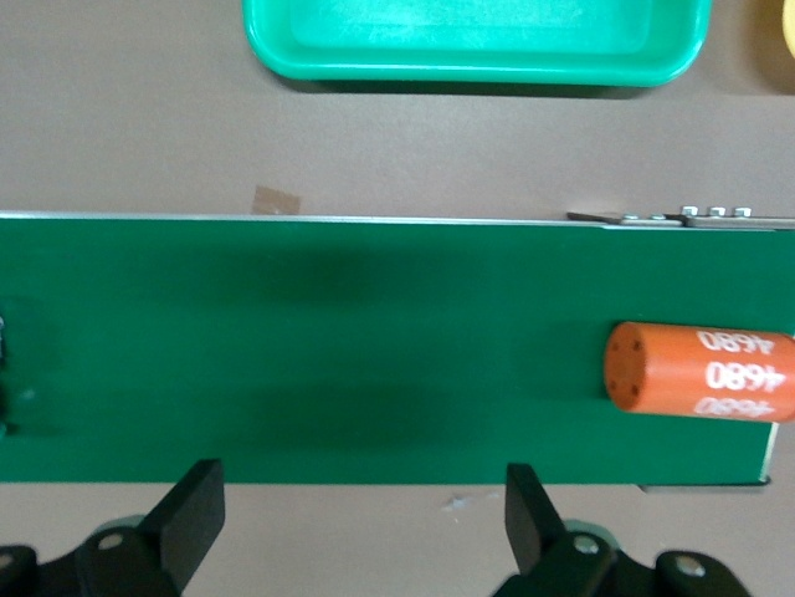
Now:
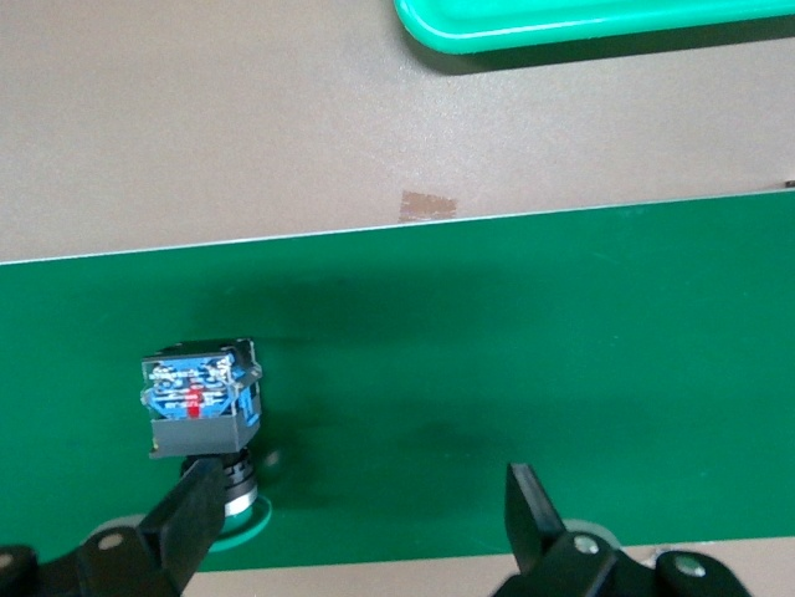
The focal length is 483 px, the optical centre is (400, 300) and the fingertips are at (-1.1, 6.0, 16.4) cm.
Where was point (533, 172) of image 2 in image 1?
[366, 181]
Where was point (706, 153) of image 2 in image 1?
[506, 182]
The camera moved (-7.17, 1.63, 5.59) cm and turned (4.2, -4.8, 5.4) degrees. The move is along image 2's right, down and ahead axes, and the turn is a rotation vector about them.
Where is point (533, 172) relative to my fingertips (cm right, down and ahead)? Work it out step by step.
Match in image 1: (366, 181)
Lens distortion: small
With the camera's turn undone = (366, 181) rotated by (-4.2, 4.8, -5.4) degrees = (397, 220)
Parallax in x = 397 − 533 = -136 px
Pixels from centre = 397 − 400 = -3 px
Depth = (focal length × move right − pixels from centre × move ahead) ÷ parallax = (483 × (-7.17) − (-3) × 5.59) ÷ (-136) = (-3463.11 − (-16.77)) ÷ (-136) = -3446.34 ÷ (-136) = 25.3 cm
Right of the camera = (x − centre x) × depth ÷ focal length = (533 − 400) × 25.3 ÷ 483 = 7.0 cm
Down from the camera = (y − centre y) × depth ÷ focal length = (172 − 300) × 25.3 ÷ 483 = -6.7 cm
From the fingertips = (right, down, depth) − fingertips = (7.0, -6.7, 25.3) − (-1.1, 6.0, 16.4) = (8.1, -12.7, 8.9) cm
Between the fingers? no
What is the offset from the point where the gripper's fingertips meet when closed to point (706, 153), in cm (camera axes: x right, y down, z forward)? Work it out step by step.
Match in image 1: (506, 182)
Lens distortion: small
With the camera's turn undone = (506, 182) rotated by (-4.2, 4.8, -5.4) degrees = (537, 205)
Parallax in x = 537 − 706 = -169 px
Pixels from centre = 537 − 400 = 137 px
Depth = (focal length × move right − pixels from centre × move ahead) ÷ parallax = (483 × (-7.17) − 137 × 5.59) ÷ (-169) = (-3463.11 − 765.83) ÷ (-169) = -4228.94 ÷ (-169) = 25.0 cm
Right of the camera ≈ 16.0 cm
Down from the camera ≈ -7.7 cm
From the fingertips = (right, down, depth) − fingertips = (16.0, -7.7, 25.0) − (-1.1, 6.0, 16.4) = (17.1, -13.7, 8.6) cm
Between the fingers? no
